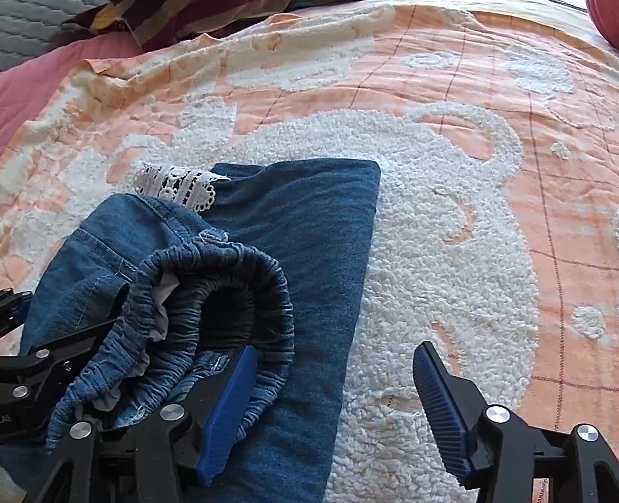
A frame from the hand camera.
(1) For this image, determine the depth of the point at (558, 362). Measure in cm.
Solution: 11.3 centimetres
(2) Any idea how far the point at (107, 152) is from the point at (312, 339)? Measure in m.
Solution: 0.373 metres
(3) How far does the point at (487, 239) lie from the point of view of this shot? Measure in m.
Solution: 0.162 metres
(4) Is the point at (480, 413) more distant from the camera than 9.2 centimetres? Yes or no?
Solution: no
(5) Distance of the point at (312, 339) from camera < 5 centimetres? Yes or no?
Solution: no
